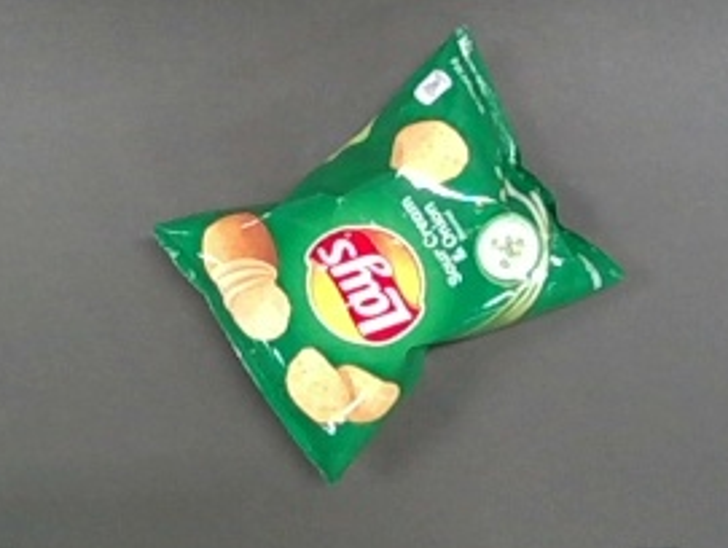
chip bag (x, y): (x=377, y=253)
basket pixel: No basket in this image
pixel (x=157, y=237) camera range: 59.1 cm
